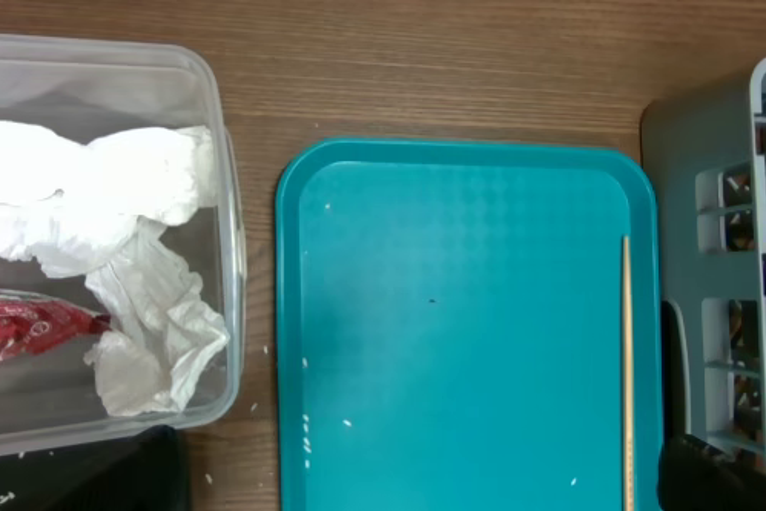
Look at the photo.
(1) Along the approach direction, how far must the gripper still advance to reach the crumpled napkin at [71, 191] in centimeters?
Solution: Around 20.9 centimeters to go.
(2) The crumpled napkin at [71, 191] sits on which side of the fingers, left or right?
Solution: Left, I think.
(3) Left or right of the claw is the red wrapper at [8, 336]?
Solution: I'd say left.
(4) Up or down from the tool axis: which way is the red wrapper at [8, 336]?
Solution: The gripper should go down.
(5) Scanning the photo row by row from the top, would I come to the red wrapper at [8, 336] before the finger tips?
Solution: Yes.
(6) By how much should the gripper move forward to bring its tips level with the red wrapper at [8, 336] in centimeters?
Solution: That'd be 13.5 centimeters.
